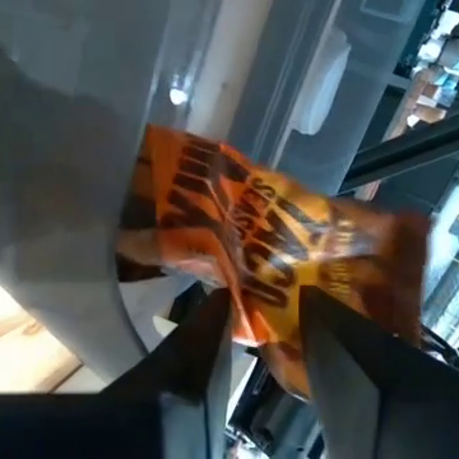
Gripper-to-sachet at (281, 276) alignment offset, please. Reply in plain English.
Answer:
Slide 0.5 cm to the right and 1.0 cm up.
